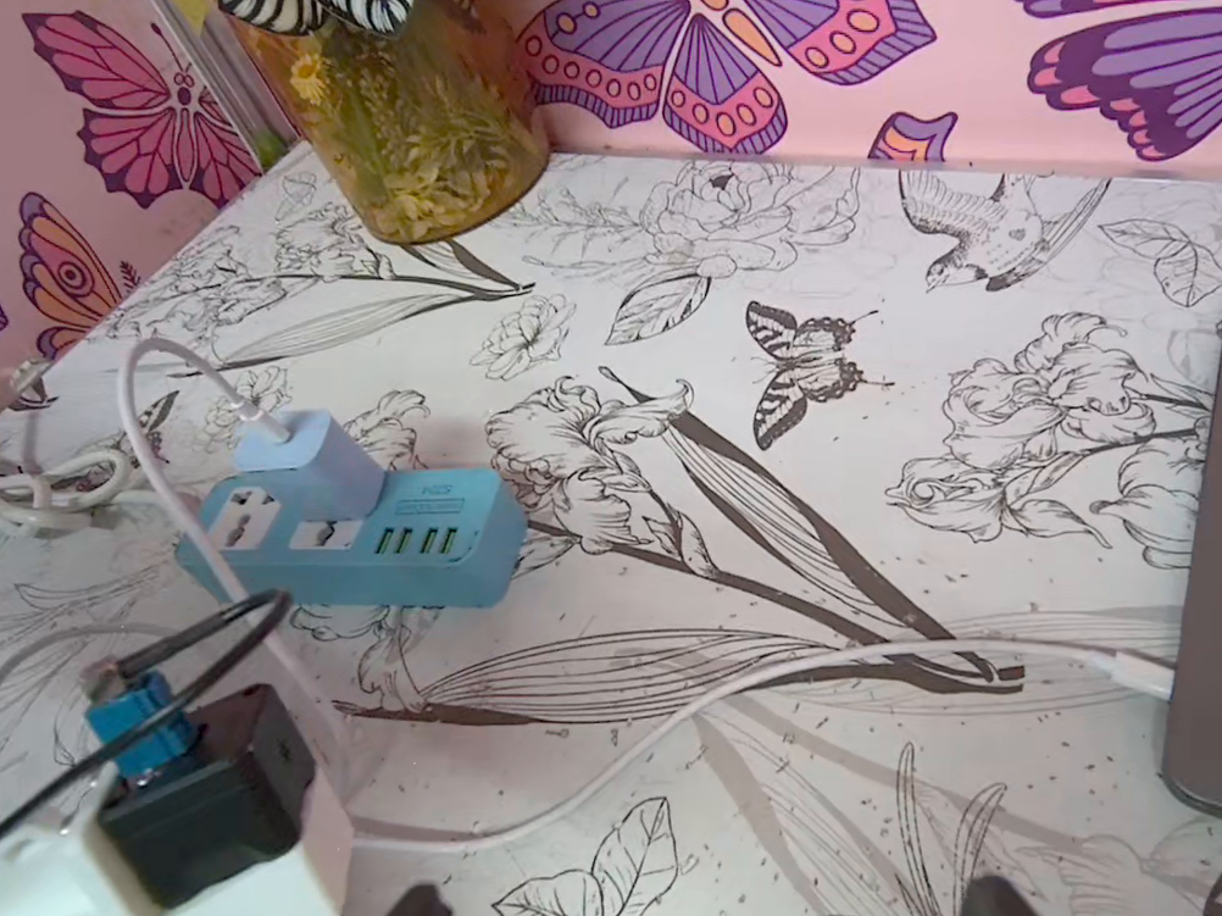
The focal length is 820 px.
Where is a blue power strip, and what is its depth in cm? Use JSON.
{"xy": [426, 549], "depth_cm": 34.6}
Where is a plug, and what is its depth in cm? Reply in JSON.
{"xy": [312, 467], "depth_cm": 33.8}
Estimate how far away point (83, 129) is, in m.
0.643
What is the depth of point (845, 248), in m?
0.451
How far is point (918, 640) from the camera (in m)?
0.298
